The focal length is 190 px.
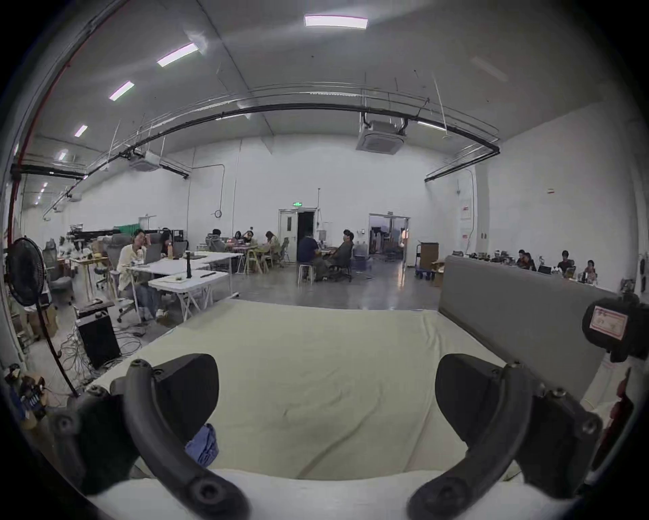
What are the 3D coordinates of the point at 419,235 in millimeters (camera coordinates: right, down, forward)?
(3836, -1041, 7200)

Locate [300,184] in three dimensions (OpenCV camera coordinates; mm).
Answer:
(-948, -2940, 7011)

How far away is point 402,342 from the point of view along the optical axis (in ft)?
3.400

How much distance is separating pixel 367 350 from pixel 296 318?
59.5 cm

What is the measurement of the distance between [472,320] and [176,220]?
10.352 metres

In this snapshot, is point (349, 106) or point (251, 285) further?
point (251, 285)

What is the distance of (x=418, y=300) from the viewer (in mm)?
3568

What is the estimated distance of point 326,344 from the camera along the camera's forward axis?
3.364 ft

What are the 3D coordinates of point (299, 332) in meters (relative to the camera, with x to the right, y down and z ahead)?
(-0.156, 0.452, 1.146)

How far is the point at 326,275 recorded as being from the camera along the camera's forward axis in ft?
15.938

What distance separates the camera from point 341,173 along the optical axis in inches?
273.60

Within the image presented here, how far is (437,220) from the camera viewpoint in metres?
7.077

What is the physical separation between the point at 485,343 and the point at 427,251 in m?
4.975

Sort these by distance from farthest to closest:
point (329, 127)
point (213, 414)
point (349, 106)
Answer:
point (329, 127)
point (349, 106)
point (213, 414)

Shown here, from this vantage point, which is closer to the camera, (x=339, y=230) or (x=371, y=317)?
(x=371, y=317)

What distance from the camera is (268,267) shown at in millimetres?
5963

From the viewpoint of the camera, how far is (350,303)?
10.884 ft

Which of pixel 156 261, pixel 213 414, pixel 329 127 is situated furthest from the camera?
pixel 329 127

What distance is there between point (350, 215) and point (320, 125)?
365.9cm

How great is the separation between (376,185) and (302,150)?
3.254 meters

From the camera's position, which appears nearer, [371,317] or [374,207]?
[371,317]

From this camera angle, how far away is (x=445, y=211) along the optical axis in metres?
7.008

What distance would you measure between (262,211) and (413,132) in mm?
6533
